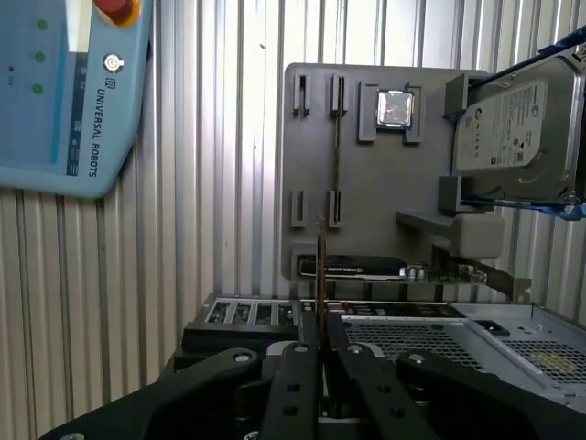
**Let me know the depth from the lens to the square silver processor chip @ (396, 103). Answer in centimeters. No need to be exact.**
35

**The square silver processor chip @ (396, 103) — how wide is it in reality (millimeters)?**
33

